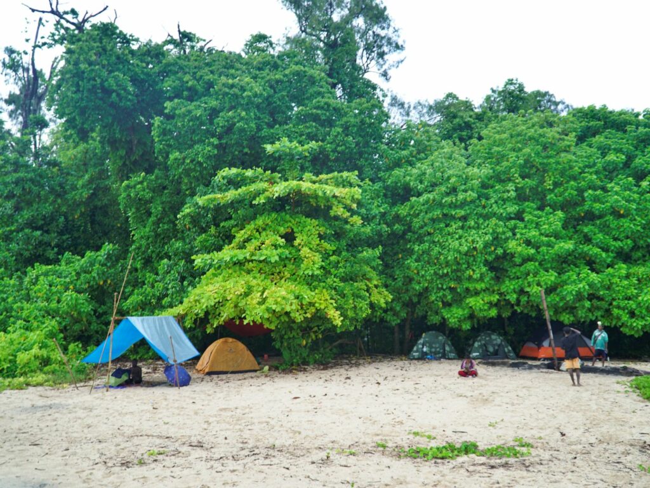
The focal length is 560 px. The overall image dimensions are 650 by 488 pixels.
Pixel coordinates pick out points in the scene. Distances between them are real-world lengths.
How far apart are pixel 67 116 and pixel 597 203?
17726 mm

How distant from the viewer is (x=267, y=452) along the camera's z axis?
7281 millimetres

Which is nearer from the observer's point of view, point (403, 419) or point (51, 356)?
point (403, 419)

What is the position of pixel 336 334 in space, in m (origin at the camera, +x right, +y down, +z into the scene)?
(0.40, 3.28, 20.44)

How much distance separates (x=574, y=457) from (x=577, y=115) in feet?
61.3

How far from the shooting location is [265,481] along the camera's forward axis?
6.04m

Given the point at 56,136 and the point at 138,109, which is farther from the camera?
the point at 56,136

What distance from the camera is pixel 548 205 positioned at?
61.8 feet

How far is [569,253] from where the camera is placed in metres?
17.8

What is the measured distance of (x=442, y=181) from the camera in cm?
1891

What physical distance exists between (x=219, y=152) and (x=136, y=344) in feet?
22.5

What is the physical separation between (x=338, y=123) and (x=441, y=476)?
15.2m

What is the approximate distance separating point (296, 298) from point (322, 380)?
2.21 m

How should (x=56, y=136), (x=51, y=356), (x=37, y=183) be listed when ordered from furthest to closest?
(x=56, y=136) > (x=37, y=183) > (x=51, y=356)

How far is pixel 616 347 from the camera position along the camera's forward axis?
20.3 m

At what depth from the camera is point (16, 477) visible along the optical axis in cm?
618

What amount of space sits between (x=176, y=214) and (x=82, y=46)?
6.27m

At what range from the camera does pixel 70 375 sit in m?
14.2

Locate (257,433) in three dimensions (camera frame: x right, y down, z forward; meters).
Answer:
(-1.02, 2.84, 8.48)

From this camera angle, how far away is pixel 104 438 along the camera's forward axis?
8.05 metres

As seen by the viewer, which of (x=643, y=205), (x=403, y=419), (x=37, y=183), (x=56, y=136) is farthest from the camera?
(x=56, y=136)

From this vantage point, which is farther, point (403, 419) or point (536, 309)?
point (536, 309)

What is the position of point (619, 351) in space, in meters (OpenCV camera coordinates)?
(10.59, 3.85, 20.28)
